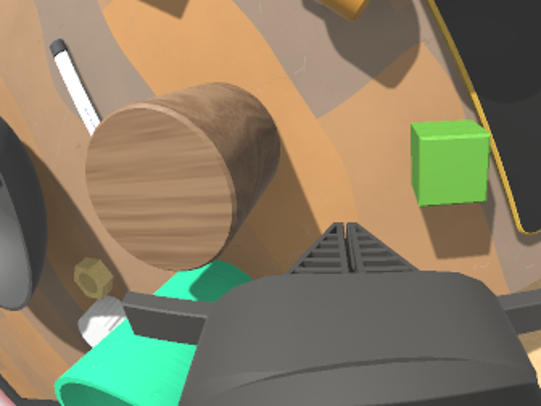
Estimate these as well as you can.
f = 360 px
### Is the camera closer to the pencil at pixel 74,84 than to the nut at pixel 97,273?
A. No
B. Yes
B. Yes

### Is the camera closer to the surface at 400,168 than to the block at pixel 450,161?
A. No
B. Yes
A. No

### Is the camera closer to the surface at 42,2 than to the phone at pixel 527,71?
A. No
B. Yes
A. No

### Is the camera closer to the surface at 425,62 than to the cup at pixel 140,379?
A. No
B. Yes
A. No

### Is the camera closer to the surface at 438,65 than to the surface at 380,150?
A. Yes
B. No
A. Yes

